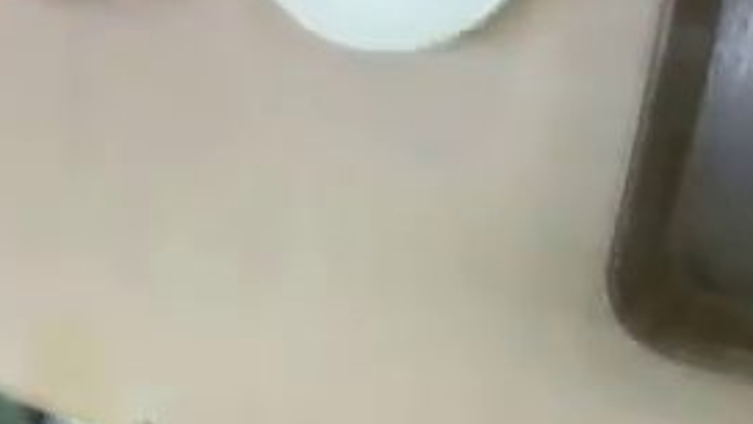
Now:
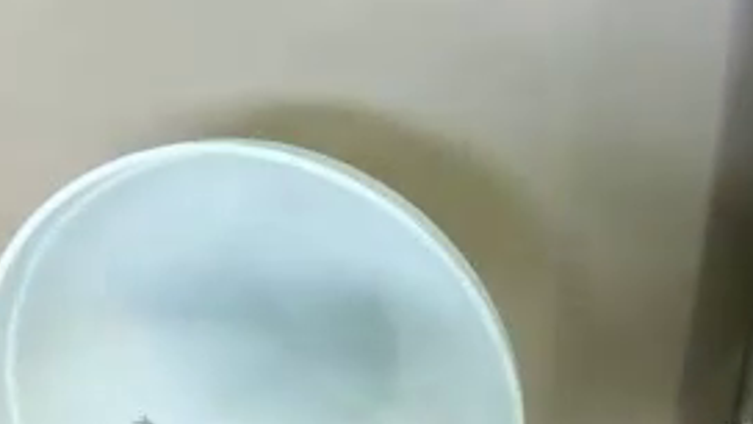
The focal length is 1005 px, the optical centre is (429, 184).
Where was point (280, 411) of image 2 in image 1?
out of view
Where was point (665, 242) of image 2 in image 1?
out of view
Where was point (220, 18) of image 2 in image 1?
out of view
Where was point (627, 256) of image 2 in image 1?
out of view
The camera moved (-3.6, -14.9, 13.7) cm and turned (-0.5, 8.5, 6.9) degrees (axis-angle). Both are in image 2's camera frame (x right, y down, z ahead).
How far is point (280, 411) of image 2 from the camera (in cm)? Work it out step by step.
In image 1: out of view, so can't triangulate
Estimated depth ≈ 23.8 cm
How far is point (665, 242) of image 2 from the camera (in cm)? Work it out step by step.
In image 1: out of view, so can't triangulate
Estimated depth ≈ 21.8 cm
